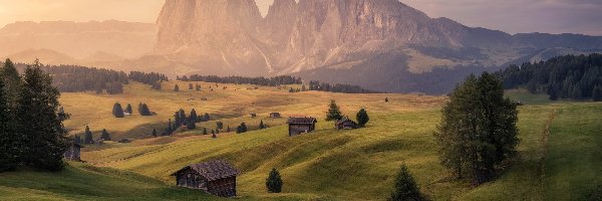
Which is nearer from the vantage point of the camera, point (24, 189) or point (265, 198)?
point (24, 189)

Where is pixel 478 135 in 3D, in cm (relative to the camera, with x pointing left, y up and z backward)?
(-2437, -476, -7269)

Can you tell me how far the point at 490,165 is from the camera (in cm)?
7194

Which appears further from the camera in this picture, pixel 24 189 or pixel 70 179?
pixel 70 179

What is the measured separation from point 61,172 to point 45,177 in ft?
19.4

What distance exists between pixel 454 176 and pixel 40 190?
53.7m

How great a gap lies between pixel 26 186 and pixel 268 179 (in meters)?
33.8

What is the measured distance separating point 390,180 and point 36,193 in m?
48.3

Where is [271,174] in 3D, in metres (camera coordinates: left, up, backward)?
(4.33, -10.78, -77.19)

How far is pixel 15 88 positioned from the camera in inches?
2589

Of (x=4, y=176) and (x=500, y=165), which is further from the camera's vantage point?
(x=500, y=165)

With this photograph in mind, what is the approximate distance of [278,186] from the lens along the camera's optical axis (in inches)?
3012

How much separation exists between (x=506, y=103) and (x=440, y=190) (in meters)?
15.6

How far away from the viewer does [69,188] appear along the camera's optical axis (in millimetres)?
55688

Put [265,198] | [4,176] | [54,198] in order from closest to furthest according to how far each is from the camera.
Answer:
[54,198]
[4,176]
[265,198]

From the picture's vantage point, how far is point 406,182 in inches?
2452

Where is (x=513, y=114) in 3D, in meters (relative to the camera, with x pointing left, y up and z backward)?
(-29.66, -1.89, -73.81)

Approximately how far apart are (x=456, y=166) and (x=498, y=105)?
1035 centimetres

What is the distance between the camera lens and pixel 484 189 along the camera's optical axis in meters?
67.4

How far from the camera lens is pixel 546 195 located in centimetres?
6175

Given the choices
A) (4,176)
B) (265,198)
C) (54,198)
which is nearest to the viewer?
(54,198)

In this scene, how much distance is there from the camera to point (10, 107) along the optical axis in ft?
207

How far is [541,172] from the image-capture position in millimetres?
68688
